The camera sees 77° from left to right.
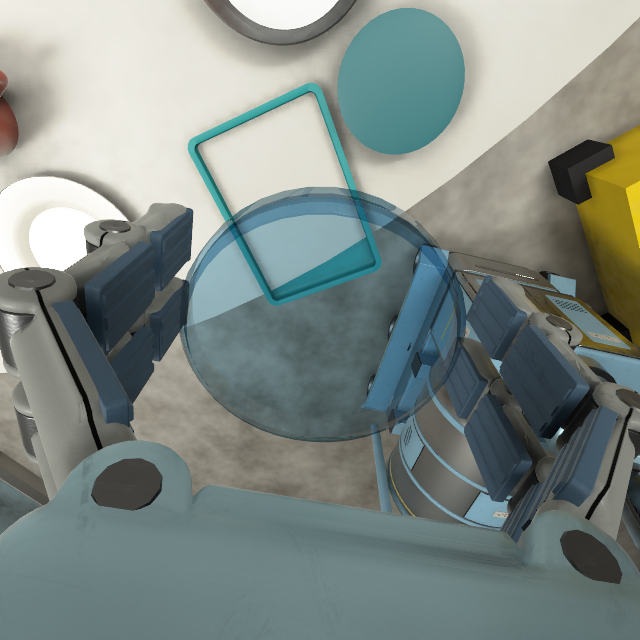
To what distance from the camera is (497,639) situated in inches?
1.64

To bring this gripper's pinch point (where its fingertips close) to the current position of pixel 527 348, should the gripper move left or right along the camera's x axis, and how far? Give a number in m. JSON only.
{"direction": "right", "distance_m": 0.056}

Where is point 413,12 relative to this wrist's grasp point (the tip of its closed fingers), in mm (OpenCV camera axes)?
(74, -251, 183)

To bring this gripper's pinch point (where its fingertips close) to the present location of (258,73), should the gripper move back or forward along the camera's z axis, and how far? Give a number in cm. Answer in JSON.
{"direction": "forward", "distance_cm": 23.1}

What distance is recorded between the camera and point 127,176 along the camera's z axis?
43.1cm

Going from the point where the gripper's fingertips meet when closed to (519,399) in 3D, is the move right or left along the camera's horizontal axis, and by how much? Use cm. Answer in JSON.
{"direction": "right", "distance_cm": 5.4}

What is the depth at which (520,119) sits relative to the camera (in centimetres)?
39.6

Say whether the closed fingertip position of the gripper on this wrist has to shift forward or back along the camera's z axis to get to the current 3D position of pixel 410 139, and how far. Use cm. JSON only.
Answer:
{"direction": "forward", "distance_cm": 23.2}

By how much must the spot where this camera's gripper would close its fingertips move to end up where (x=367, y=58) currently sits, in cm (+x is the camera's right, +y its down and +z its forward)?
(3.8, -22.4, 19.9)

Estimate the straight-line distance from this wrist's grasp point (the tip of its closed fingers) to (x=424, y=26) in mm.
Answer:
317

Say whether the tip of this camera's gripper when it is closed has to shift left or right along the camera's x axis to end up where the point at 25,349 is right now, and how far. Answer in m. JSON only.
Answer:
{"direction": "left", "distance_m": 0.057}

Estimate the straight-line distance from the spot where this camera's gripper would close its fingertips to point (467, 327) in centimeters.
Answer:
93.5

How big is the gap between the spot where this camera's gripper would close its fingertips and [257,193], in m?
0.327

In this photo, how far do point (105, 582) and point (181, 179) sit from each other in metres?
0.451

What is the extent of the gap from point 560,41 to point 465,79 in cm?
8.6

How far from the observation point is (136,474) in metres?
0.050

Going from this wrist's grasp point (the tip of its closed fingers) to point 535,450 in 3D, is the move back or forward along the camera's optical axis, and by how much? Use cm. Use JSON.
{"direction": "back", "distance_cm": 3.3}

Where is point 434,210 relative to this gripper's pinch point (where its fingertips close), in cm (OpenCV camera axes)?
(37.7, -36.0, 117.7)

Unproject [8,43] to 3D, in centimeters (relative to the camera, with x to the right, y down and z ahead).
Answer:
(-29.0, -25.8, 37.2)

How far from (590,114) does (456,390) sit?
141.0 centimetres
